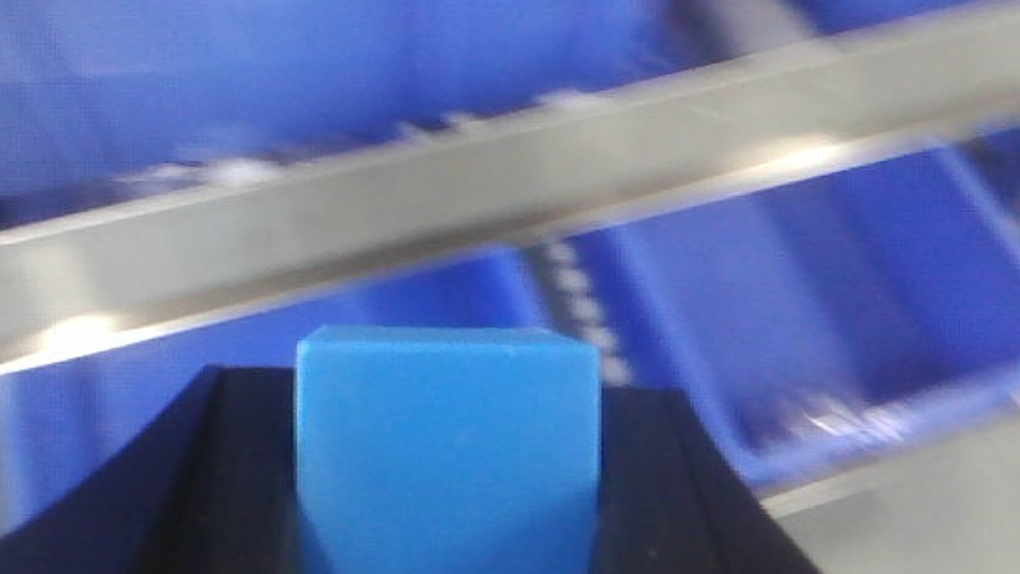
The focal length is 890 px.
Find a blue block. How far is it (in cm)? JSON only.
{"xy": [446, 444], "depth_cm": 9.7}
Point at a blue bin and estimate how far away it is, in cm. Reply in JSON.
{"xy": [80, 19], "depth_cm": 33.3}
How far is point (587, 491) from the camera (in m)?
0.098
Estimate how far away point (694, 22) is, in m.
0.377
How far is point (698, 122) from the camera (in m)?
0.446
